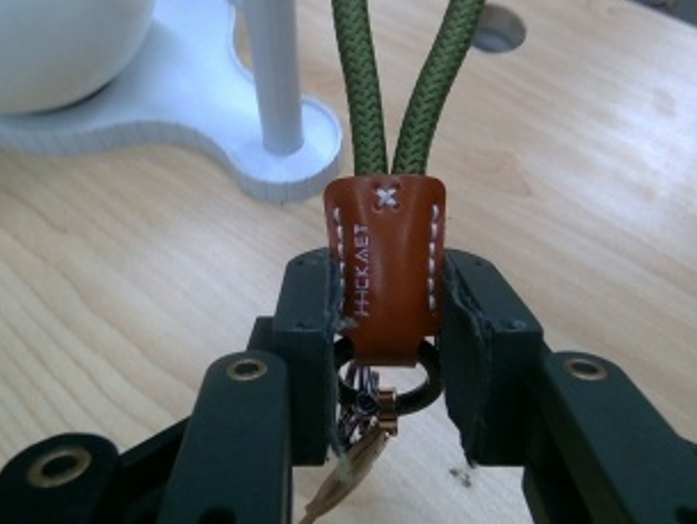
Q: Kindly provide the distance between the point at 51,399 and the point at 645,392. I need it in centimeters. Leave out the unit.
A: 24.0
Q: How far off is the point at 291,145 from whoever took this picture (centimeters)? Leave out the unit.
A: 23.7
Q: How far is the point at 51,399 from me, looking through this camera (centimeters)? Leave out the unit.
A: 19.6
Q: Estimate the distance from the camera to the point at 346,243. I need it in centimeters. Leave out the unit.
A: 9.6
